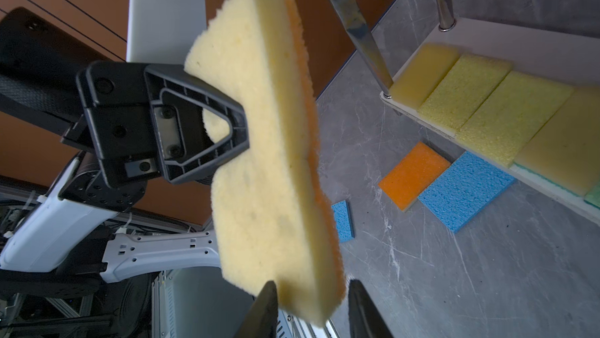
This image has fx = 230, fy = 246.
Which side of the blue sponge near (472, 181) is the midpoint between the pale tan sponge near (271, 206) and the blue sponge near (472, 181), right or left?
left

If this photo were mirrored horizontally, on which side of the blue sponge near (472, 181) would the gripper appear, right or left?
right

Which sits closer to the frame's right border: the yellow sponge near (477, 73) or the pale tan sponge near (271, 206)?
the yellow sponge

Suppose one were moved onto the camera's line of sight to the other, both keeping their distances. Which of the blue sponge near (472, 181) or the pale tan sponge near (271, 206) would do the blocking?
the pale tan sponge

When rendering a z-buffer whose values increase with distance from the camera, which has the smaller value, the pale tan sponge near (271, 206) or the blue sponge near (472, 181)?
the pale tan sponge

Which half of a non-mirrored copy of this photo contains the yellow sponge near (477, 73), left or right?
right

